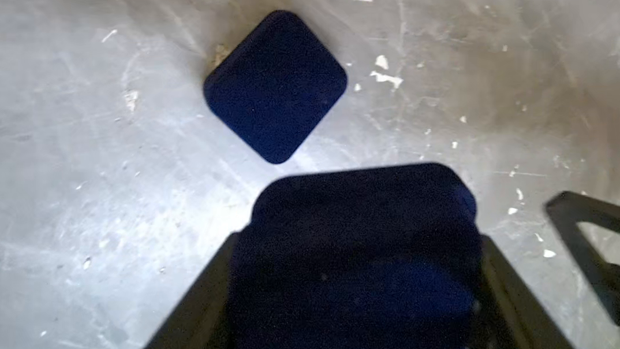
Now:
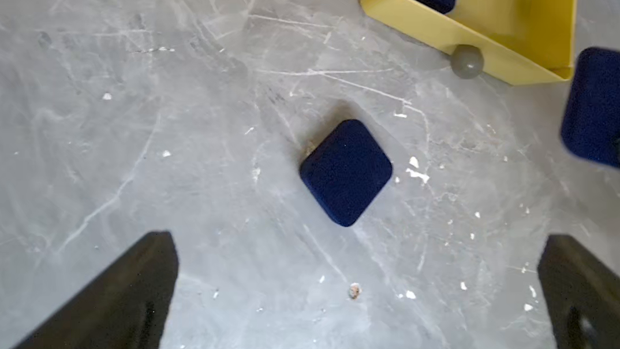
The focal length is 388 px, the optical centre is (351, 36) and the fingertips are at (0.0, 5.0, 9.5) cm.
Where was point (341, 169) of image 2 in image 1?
[267, 90]
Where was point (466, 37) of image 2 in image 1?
out of view
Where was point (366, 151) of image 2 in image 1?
[305, 60]
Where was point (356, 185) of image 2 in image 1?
[291, 110]
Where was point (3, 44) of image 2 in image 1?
out of view
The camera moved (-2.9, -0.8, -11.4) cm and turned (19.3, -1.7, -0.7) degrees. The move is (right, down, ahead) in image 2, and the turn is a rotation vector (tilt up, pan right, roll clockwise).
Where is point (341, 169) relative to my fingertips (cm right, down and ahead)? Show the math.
Same point in image 1: (267, 90)
Lens distortion: small
With the camera's turn undone = (267, 90) rotated by (-19.3, 1.7, 0.7) degrees = (269, 234)
Parallax in x = 269 − 341 = -72 px
Pixels from centre = 269 − 351 = -82 px
Depth = (focal length × move right − pixels from centre × move ahead) ÷ parallax = (388 × (-2.9) − (-82) × (-11.4)) ÷ (-72) = (-1125.2 − 934.8) ÷ (-72) = -2060 ÷ (-72) = 28.6 cm
Right of the camera ≈ -0.7 cm
Down from the camera ≈ 9.2 cm
Offset = (right, down, depth) − fingertips = (-0.7, 9.2, 28.6) − (0.0, 5.0, 9.5) = (-0.7, 4.2, 19.1) cm
Between the fingers? no
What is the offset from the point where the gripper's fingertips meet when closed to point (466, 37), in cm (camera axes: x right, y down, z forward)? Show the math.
Same point in image 1: out of view, so can't triangulate
Depth ≈ 32.7 cm
Right of the camera = (x − centre x) × depth ÷ focal length = (466 − 351) × 32.7 ÷ 388 = 9.7 cm
Down from the camera = (y − centre y) × depth ÷ focal length = (37 − 36) × 32.7 ÷ 388 = 0.1 cm
Offset = (right, down, depth) − fingertips = (9.7, 0.1, 32.7) − (0.0, 5.0, 9.5) = (9.7, -4.9, 23.2) cm
Between the fingers? no
